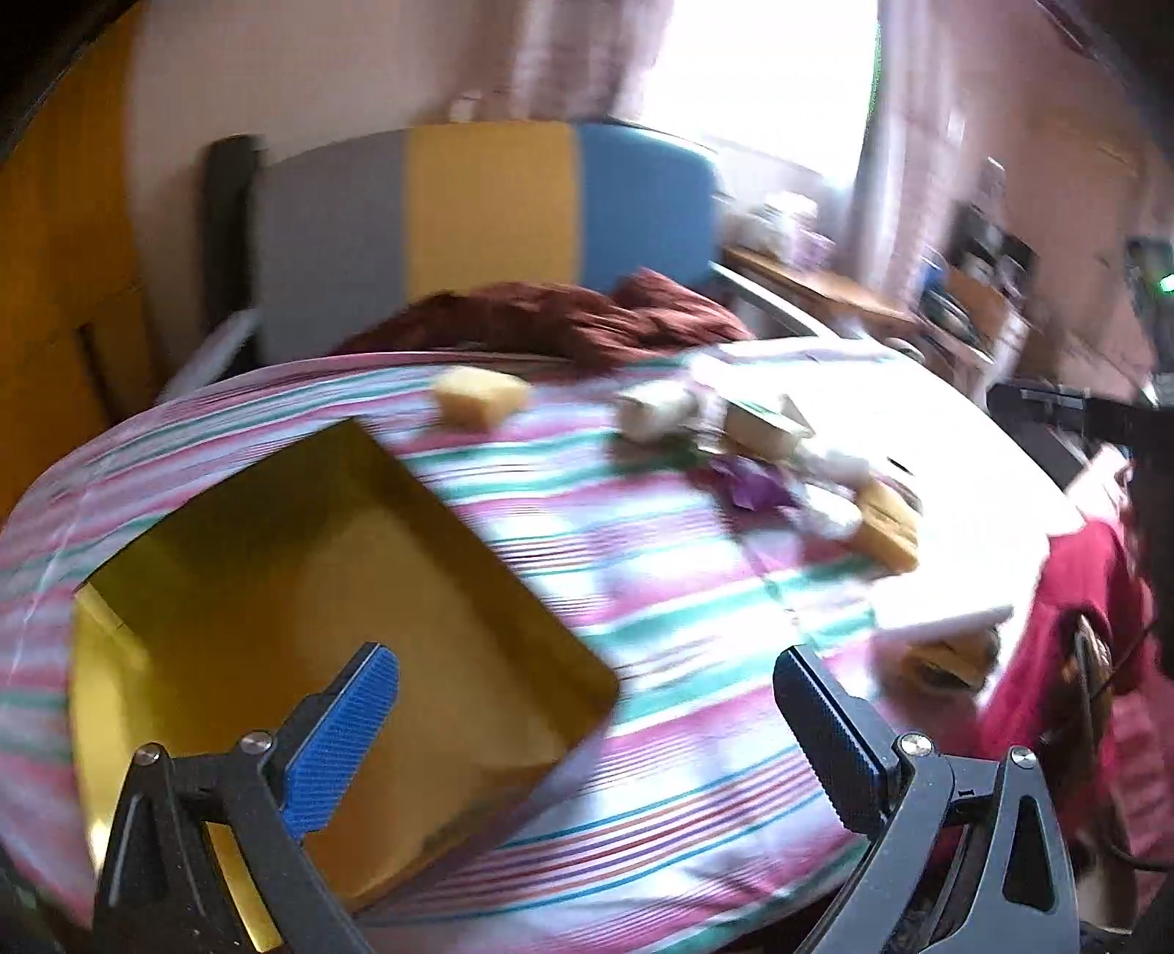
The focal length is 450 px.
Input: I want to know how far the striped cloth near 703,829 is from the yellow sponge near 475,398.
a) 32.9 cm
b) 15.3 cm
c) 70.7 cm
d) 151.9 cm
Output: a
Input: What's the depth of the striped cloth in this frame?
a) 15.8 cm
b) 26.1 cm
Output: a
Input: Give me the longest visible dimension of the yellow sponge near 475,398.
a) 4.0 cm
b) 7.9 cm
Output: b
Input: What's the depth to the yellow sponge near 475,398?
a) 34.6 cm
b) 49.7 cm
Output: a
